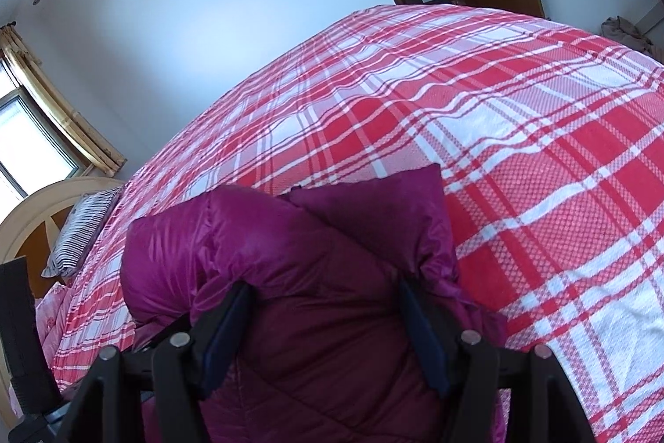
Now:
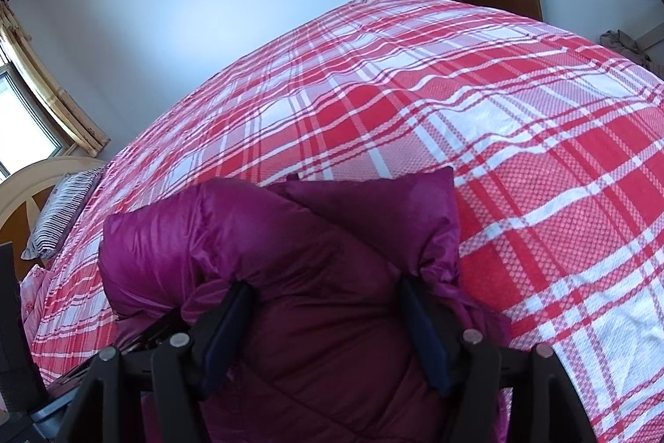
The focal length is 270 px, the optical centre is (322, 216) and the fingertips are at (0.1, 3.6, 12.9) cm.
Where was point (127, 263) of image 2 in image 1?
[141, 268]
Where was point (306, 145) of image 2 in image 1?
[315, 160]
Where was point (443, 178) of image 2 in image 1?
[431, 173]
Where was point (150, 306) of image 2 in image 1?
[163, 312]
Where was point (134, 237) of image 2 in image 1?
[146, 242]
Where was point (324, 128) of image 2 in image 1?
[331, 143]
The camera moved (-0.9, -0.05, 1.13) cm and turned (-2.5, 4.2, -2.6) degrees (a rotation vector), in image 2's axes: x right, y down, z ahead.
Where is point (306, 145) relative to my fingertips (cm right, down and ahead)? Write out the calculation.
In image 1: (315, 160)
Lens distortion: small
Without the rotation = (315, 160) rotated by (2.5, -4.2, 2.6) degrees = (298, 147)
Shift in x = 298 - 306 = -8 px, too small to triangulate
Estimated depth ≈ 24.5 cm
Right of the camera ≈ -1.4 cm
Down from the camera ≈ -6.6 cm
From the fingertips = (right, down, depth) - fingertips = (-1.4, -6.6, 24.5) - (0.1, 3.6, 12.9) = (-1.5, -10.2, 11.6) cm
Between the fingers? no
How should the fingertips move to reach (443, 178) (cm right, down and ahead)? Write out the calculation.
In image 1: (431, 173)
Lens distortion: small
Without the rotation = (431, 173) rotated by (2.5, -4.2, 2.6) degrees = (411, 167)
Shift in x = 411 - 443 = -32 px
Pixels from centre = 411 - 322 = 89 px
Depth = (focal length × move right - pixels from centre × move ahead) / shift = (270 × (-0.9) - 89 × 1.13) / (-32) = (-243 - 100.57) / (-32) = -343.57 / (-32) = 10.7 cm
Right of the camera ≈ 5.3 cm
Down from the camera ≈ -1.7 cm
From the fingertips = (right, down, depth) - fingertips = (5.3, -1.7, 10.7) - (0.1, 3.6, 12.9) = (5.2, -5.3, -2.2) cm
Between the fingers? no
